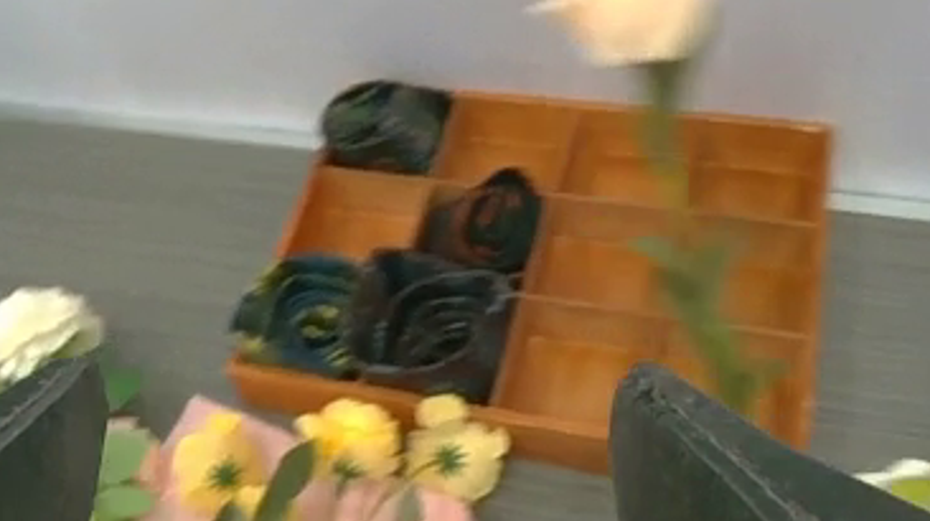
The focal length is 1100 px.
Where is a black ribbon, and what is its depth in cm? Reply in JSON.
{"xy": [387, 115], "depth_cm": 76.2}
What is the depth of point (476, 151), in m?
0.80
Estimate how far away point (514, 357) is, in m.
0.68
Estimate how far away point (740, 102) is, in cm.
73.8
